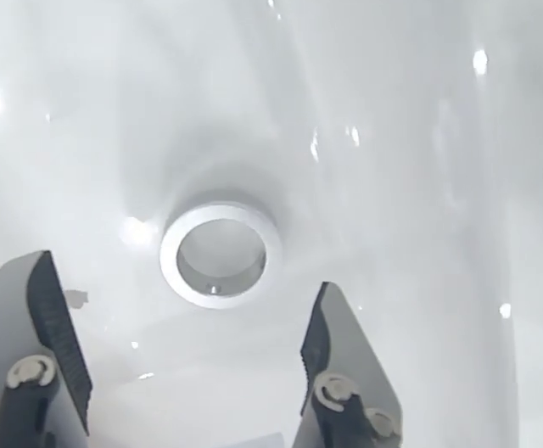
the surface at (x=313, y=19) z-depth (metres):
0.148
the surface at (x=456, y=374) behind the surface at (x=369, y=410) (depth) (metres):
0.137
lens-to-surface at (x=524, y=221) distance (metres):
0.195
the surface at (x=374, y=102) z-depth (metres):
0.162
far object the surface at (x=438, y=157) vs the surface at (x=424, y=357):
surface at (x=424, y=357)
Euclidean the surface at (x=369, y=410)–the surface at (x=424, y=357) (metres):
0.141
